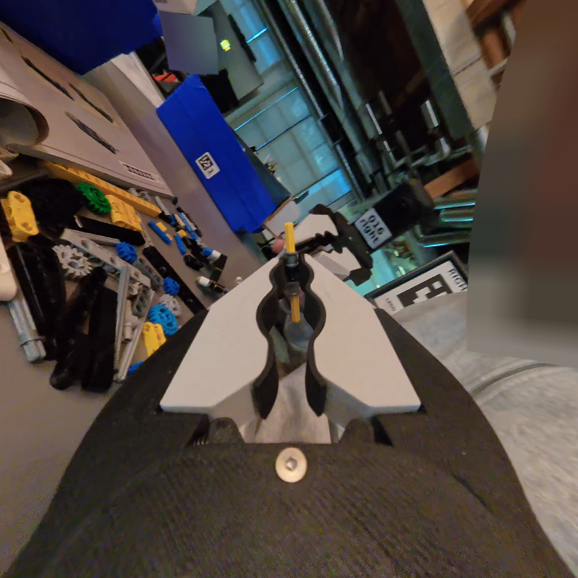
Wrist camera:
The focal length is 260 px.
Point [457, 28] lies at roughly 206.1 centimeters from the camera.
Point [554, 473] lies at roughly 15.7 centimeters from the camera.
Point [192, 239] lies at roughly 28.8 centimeters from the camera.
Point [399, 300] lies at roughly 83.8 centimeters from the camera.
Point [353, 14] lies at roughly 358.9 centimeters from the camera.
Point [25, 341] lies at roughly 9.5 centimeters from the camera.
